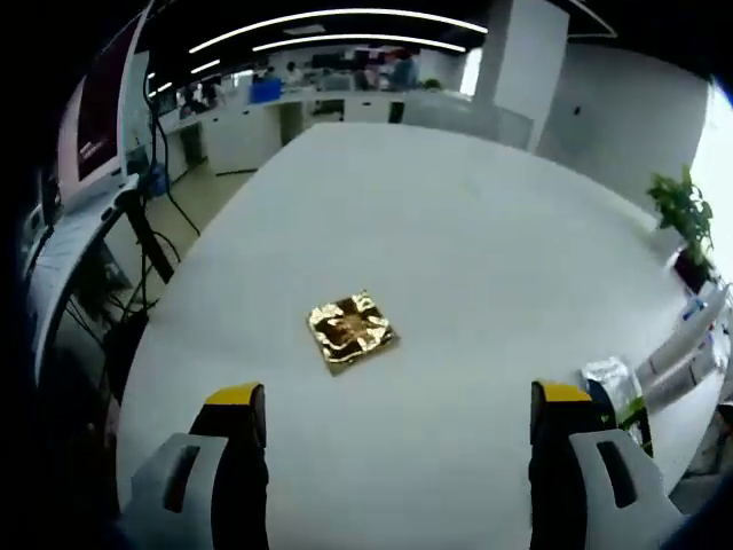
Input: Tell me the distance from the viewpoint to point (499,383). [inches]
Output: 7.0 inches or so.
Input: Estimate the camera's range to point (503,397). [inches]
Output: I'd say 6.6 inches.
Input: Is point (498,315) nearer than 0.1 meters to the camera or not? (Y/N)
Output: N
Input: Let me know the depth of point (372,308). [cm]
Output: The depth is 21.8 centimeters.
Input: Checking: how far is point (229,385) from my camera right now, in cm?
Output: 15.1 centimeters.
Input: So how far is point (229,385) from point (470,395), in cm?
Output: That's roughly 19.3 centimeters.
